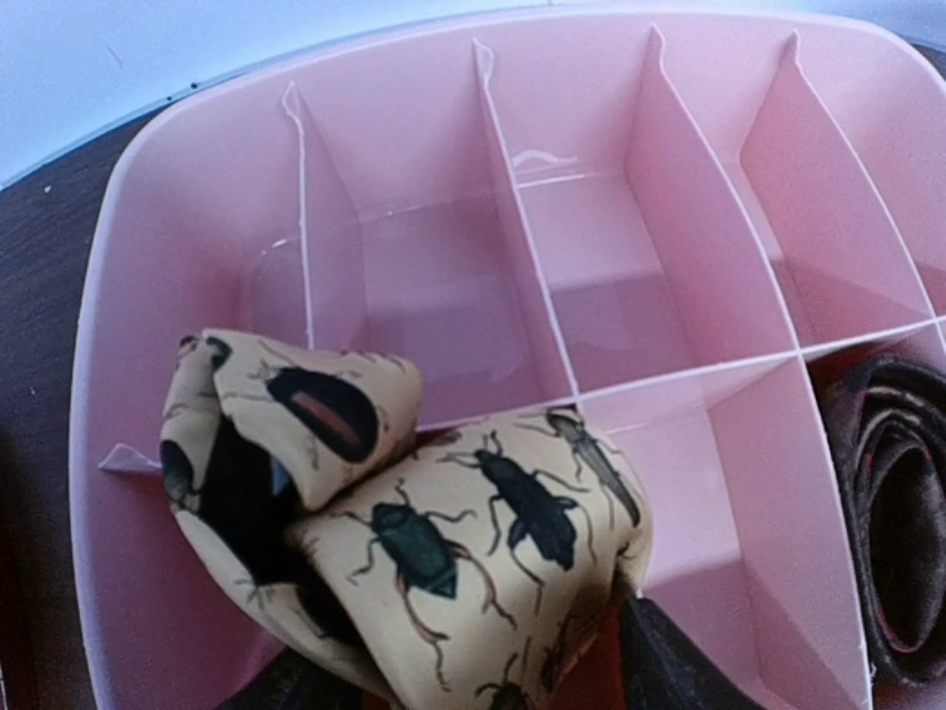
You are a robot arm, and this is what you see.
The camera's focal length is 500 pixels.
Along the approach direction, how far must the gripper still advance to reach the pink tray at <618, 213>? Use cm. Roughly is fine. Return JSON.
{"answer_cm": 14}
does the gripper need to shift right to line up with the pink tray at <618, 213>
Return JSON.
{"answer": true}
